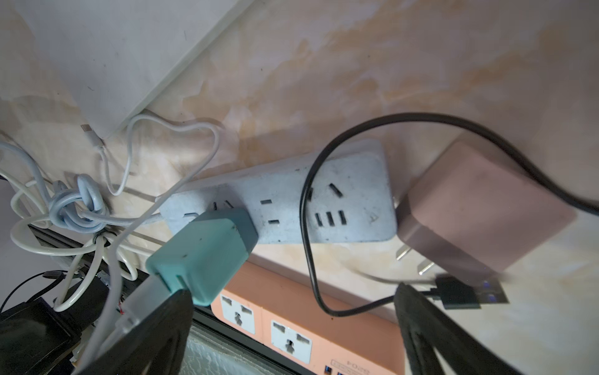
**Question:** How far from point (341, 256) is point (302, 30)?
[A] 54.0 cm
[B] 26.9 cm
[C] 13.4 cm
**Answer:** C

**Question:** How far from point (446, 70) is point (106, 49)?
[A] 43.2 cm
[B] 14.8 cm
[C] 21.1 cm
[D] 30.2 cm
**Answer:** C

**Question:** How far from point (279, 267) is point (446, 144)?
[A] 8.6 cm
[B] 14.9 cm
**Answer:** B

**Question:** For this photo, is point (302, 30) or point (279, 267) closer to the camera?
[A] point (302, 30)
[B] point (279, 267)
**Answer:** A

